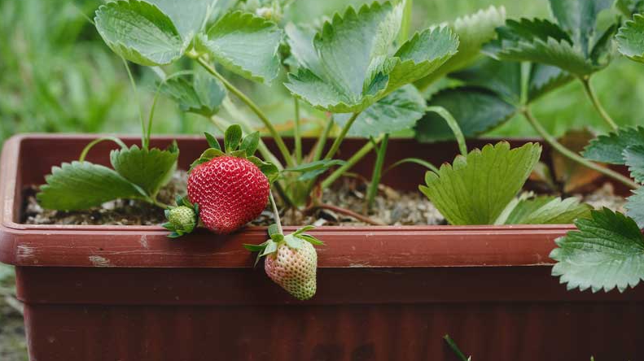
If I'm looking through this camera, how far away is the plant stem at pixel (573, 154)?
A) 61.5 cm
B) 20.6 cm
C) 11.9 cm
D) 35.6 cm
A
how wide the red strawberry at pixel (228, 192) is?
A) 5.2 cm
B) 3.1 cm
C) 8.7 cm
B
Give me the range from the camera to the red strawberry at pixel (228, 192).
A) 35.1 cm
B) 17.3 cm
C) 49.9 cm
D) 24.6 cm
C
Looking at this photo, what's the depth of the green leaf at pixel (481, 182)?
A) 6.5 cm
B) 53.6 cm
C) 26.5 cm
D) 13.1 cm
B
Could you estimate how far the strawberry calyx at pixel (237, 150) is from the camera?
A) 88.7 cm
B) 51.3 cm
B
